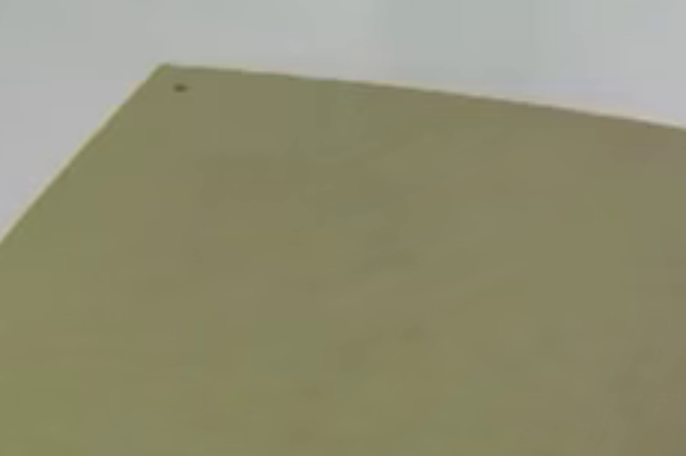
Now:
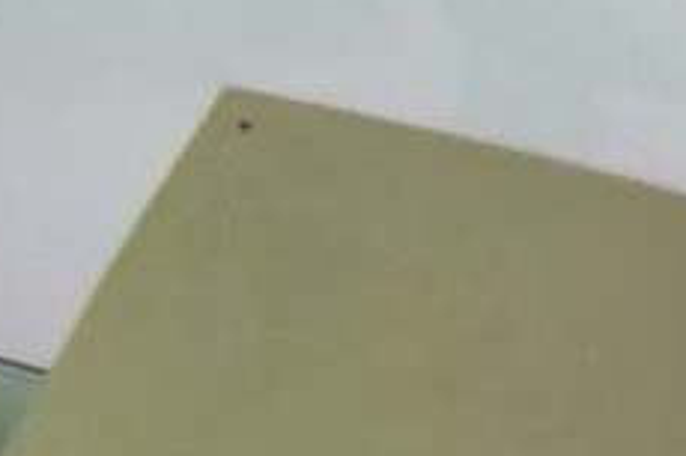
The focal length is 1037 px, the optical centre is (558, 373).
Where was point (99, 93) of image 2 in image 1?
[39, 107]
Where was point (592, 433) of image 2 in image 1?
[561, 295]
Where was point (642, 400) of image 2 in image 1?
[610, 269]
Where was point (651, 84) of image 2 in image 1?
[583, 17]
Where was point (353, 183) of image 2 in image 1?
[295, 125]
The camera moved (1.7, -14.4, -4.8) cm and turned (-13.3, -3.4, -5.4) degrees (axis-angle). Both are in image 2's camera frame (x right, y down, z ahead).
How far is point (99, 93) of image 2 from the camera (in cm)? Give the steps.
In image 1: (39, 107)
Lens distortion: too large to triangulate
Depth by eye ≈ 56.4 cm
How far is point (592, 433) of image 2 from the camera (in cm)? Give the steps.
In image 1: (561, 295)
Lens distortion: small
Without the rotation = (561, 295) rotated by (13.3, 3.4, 5.4) degrees = (644, 48)
Parallax in y = 48 − 433 = -385 px
Pixels from centre = 48 − 373 = -325 px
Depth = (focal length × move down − pixels from centre × move ahead) ÷ parallax = (1037 × (-14.4) − (-325) × (-4.8)) ÷ (-385) = (-14932.8 − 1560) ÷ (-385) = -16492.8 ÷ (-385) = 42.8 cm
